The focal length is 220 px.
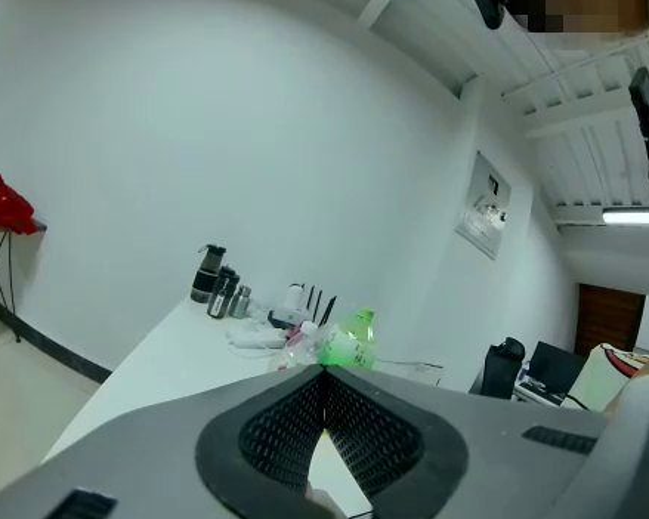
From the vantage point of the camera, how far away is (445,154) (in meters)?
1.346

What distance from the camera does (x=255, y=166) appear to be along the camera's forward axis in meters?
1.009

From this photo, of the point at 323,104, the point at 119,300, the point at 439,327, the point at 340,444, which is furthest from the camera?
the point at 439,327

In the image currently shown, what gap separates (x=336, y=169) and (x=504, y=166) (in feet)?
4.168

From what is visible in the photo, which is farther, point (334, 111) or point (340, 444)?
point (334, 111)

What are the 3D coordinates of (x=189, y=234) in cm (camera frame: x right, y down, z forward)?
(-63.3, -11.8, 95.6)

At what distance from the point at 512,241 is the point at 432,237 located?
2.592 feet

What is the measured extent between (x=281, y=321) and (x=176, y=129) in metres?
1.041

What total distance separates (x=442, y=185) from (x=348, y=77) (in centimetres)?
87.9

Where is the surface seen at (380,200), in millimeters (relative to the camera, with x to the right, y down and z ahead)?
(320, -337, 1231)

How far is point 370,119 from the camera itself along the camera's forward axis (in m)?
1.161

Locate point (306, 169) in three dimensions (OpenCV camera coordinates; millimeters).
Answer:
(-90, -460, 1088)

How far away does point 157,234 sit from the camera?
0.905 metres

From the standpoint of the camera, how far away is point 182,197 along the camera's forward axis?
923 mm

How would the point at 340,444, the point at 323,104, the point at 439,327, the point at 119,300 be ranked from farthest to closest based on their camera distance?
the point at 439,327 > the point at 323,104 > the point at 119,300 > the point at 340,444

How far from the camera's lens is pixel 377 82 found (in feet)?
3.775

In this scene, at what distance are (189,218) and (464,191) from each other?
4.912 ft

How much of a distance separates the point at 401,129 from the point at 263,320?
4.413ft

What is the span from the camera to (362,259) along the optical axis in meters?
1.236

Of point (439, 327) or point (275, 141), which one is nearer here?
point (275, 141)

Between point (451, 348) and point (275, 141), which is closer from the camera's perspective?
point (275, 141)

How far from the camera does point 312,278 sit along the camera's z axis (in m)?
1.162

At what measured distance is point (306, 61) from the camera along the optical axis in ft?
3.306
